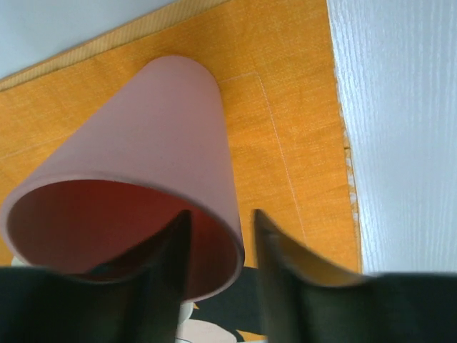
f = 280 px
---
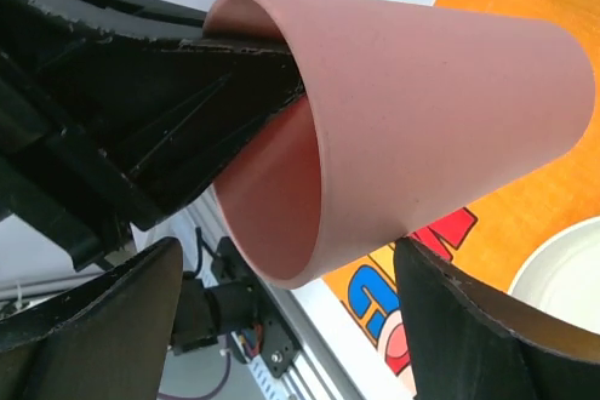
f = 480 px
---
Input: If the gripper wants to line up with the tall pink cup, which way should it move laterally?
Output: Right
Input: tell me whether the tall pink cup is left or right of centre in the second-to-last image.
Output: Left
